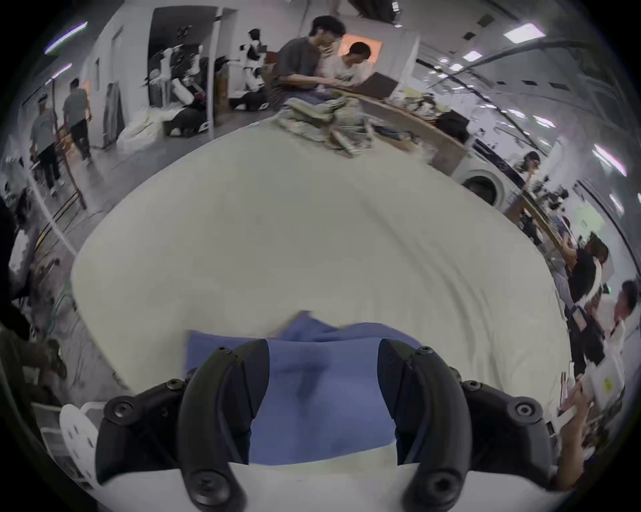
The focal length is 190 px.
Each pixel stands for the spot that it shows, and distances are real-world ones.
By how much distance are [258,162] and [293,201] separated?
0.17m

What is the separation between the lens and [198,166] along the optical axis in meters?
0.36

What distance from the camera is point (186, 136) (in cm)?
159.0

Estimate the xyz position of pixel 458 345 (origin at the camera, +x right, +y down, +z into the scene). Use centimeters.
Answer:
(23.6, 15.4, 24.8)

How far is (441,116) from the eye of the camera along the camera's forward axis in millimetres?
925

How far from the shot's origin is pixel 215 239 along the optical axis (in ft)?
0.86

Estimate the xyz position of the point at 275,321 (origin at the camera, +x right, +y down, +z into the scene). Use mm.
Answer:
(-55, 79, 218)

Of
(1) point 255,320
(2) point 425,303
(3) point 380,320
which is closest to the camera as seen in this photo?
(1) point 255,320

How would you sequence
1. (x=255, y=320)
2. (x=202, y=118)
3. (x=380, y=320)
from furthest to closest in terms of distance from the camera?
(x=202, y=118)
(x=380, y=320)
(x=255, y=320)

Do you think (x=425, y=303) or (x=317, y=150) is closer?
(x=425, y=303)

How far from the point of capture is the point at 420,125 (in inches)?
37.12

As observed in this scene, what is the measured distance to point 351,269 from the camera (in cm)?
29.1

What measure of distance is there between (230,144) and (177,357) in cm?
52.2

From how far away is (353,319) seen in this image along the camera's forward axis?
24.4 centimetres

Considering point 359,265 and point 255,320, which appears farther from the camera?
point 359,265

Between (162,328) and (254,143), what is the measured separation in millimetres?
508

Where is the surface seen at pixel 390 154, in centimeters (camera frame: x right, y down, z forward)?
(29.2, -42.8, 68.8)

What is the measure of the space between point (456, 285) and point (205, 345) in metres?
0.44

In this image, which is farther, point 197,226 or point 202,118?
point 202,118

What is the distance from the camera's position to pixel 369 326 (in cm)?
24.3

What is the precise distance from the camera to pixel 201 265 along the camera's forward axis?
0.23m

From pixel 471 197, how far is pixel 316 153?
2.593 feet

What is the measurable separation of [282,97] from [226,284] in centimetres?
145.0
